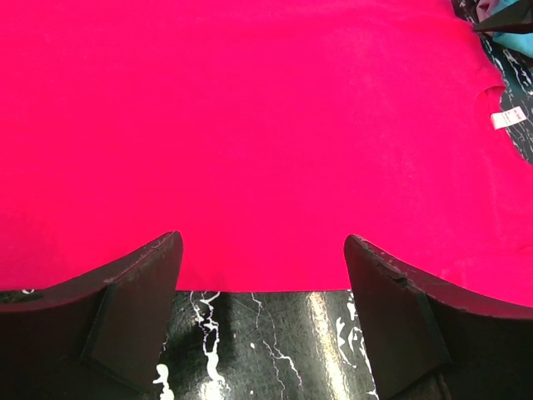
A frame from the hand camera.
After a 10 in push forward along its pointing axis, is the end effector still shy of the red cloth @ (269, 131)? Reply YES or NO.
NO.
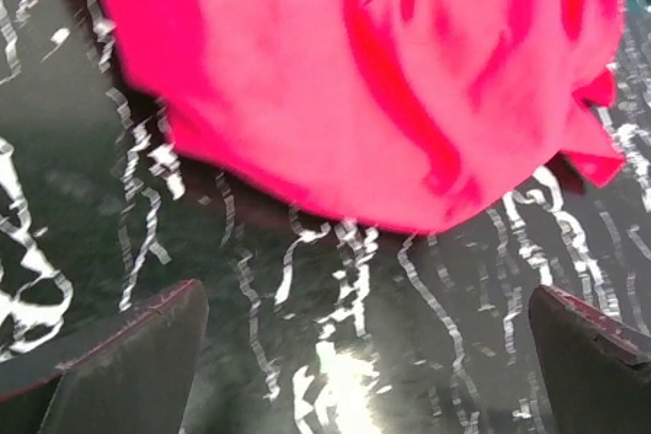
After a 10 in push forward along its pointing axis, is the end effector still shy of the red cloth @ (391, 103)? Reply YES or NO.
NO.
